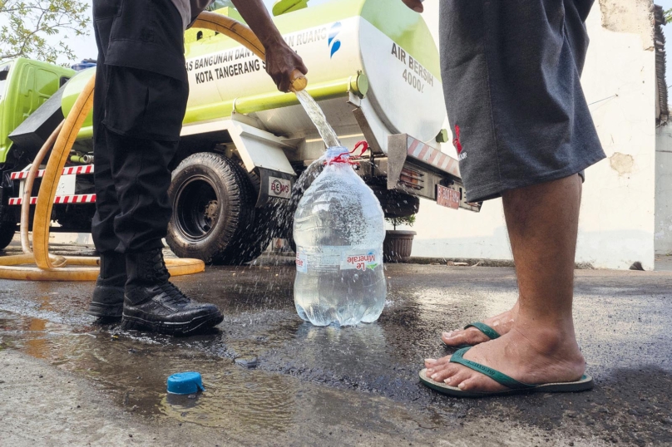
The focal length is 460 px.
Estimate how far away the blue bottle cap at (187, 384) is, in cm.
101.4
